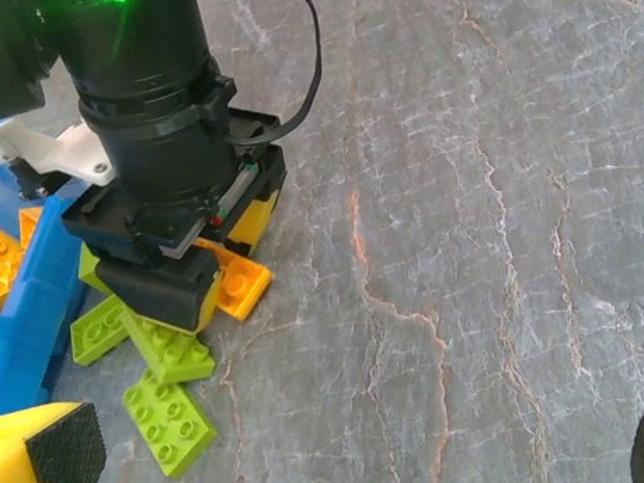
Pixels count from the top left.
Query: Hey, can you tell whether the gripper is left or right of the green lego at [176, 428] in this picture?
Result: Right.
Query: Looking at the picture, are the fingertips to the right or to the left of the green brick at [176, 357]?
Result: Right.
